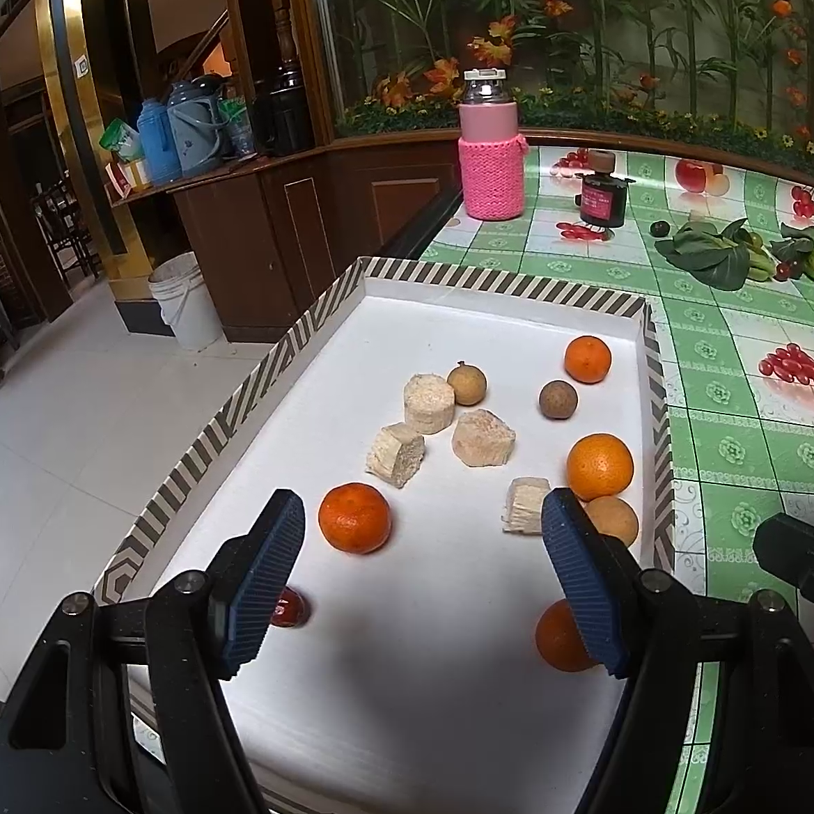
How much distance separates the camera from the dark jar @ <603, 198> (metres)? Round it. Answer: 0.44 metres
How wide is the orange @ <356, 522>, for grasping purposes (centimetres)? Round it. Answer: 3 centimetres
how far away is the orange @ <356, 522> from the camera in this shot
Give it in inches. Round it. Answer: 7 inches
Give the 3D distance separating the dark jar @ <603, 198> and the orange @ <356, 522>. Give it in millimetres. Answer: 449 millimetres
